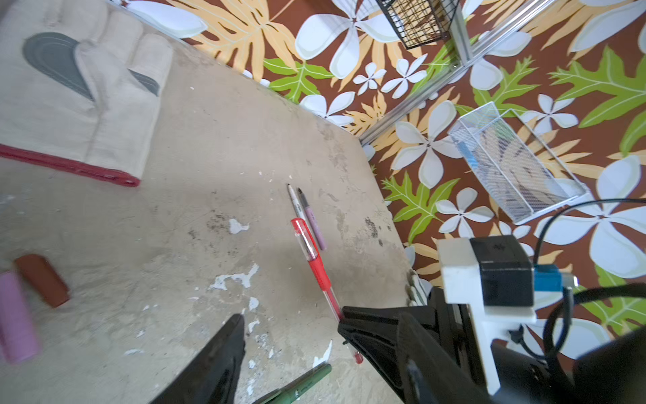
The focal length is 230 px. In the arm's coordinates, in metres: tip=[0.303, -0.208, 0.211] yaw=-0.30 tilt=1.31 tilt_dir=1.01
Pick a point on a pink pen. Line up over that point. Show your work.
Pink pen: pixel (306, 205)
Going straight down, the gripper lands at: (163, 375)
Offset right in the image ≈ 0.138 m
Offset up in the image ≈ 0.258 m
Image right, in the arm's axes = (cos(yaw), sin(yaw)) = (cos(-0.30), sin(-0.30)) = (0.955, -0.296)
Image up, in the arm's axes = (-sin(yaw), cos(yaw)) = (0.296, 0.955)
Move = offset right · image right + offset up · image up = 0.138 · (0.955, -0.296) + 0.258 · (0.296, 0.955) = (0.208, 0.206) m
Target = tip + move = (0.303, -0.208) + (0.208, 0.206) = (0.511, -0.002) m
Length of the move = √(0.208² + 0.206²) = 0.293 m
Lined up before moving (within 0.02 m)? 0.293 ≥ 0.02, so no
